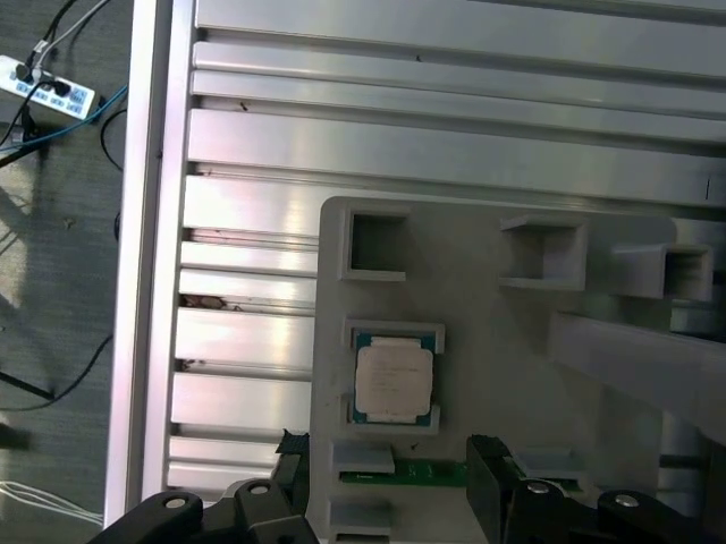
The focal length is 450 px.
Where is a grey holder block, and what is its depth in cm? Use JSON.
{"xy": [548, 246], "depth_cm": 26.2}
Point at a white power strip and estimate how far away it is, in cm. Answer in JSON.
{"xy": [79, 102], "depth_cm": 105.2}
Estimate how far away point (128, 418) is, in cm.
27.1
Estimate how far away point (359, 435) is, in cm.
26.8
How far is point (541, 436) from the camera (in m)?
0.274
